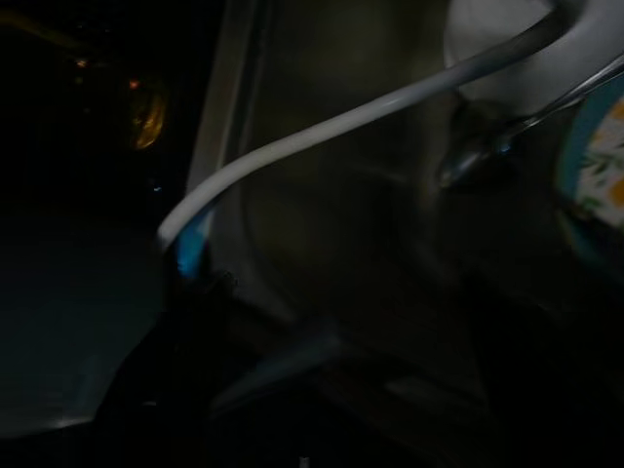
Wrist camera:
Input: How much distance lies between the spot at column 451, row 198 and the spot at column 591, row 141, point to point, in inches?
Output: Approximately 3.8 in.
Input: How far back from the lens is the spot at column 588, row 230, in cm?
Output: Roughly 24.8 cm from the viewpoint.
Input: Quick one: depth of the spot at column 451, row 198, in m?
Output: Close to 0.313 m.
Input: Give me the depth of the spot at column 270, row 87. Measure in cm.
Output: The depth is 26.7 cm.
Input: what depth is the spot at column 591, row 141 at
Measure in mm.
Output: 247 mm.
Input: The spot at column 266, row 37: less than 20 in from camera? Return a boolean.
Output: True
